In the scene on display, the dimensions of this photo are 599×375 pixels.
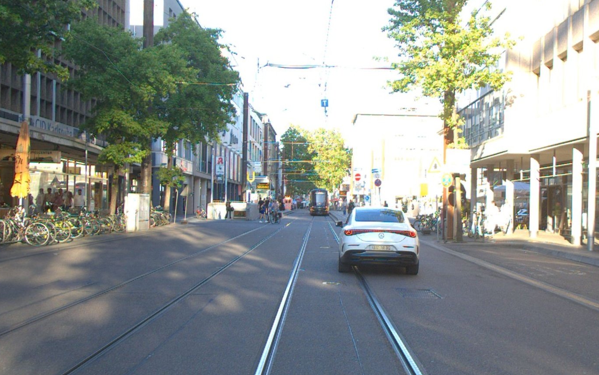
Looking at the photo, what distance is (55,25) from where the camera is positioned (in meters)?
17.7

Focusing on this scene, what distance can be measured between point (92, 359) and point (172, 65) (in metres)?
24.9

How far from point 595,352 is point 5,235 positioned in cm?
1788

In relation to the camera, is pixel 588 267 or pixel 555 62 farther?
pixel 555 62

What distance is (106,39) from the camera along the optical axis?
28.8 m

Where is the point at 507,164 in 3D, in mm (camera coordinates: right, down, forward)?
(11129, -1172, 37211)

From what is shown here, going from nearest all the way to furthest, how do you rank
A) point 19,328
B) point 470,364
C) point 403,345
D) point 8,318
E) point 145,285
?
1. point 470,364
2. point 403,345
3. point 19,328
4. point 8,318
5. point 145,285

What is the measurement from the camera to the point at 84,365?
269 inches

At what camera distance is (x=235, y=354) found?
7180mm

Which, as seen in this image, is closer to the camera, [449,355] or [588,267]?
[449,355]

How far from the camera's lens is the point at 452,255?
22.7 meters

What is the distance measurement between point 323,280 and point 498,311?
462cm

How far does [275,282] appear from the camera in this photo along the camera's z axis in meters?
13.6

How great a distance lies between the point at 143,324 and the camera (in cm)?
909

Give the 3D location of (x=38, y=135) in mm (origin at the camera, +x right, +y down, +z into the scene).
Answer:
(-9485, -1805, 26333)

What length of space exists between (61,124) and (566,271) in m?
27.2

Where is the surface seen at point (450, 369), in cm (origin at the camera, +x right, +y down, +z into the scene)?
(143, 164, 659)

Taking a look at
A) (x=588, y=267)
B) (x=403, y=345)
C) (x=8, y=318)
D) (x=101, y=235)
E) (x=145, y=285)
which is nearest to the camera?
(x=403, y=345)

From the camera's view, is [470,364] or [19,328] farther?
[19,328]

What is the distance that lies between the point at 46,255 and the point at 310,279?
26.6ft

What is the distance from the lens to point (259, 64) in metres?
34.9

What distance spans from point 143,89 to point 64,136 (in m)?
5.78

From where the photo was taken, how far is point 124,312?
1002 cm
